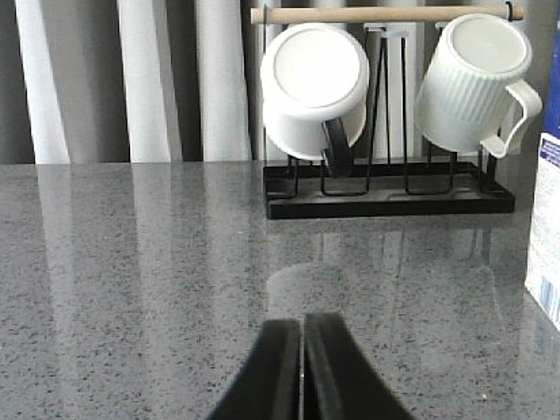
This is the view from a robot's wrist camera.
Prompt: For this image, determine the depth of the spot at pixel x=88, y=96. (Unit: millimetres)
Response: 769 millimetres

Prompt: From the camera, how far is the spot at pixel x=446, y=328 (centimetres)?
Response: 39.5 centimetres

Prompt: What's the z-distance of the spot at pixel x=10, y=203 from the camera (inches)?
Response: 25.3 inches

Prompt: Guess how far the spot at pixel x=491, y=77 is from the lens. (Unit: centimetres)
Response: 51.3 centimetres

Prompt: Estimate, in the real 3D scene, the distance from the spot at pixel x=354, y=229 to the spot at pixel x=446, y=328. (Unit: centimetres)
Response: 17.3 centimetres

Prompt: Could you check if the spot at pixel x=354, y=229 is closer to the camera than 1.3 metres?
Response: yes

